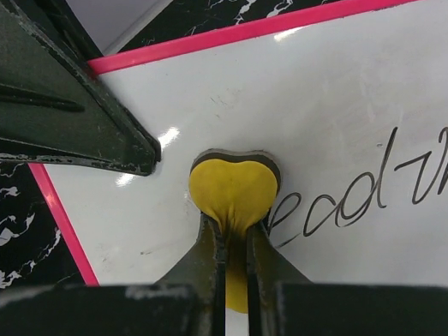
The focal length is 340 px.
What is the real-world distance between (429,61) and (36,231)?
357mm

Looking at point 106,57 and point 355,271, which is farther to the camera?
point 355,271

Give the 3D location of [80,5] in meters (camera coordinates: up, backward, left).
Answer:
(0.189, -0.404, 0.167)

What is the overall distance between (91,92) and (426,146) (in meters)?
0.14

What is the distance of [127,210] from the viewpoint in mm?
153

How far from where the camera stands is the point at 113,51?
0.41m

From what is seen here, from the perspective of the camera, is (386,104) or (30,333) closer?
(30,333)

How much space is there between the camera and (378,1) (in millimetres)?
125

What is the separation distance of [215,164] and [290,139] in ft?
0.12

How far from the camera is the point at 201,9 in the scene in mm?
406

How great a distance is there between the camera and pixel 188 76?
13.6cm

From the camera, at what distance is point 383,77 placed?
134mm

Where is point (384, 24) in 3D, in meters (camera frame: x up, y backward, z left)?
(0.055, -0.127, -0.062)

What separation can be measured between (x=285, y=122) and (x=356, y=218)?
0.193 ft

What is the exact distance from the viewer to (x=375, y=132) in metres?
0.14

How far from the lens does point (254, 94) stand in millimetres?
137
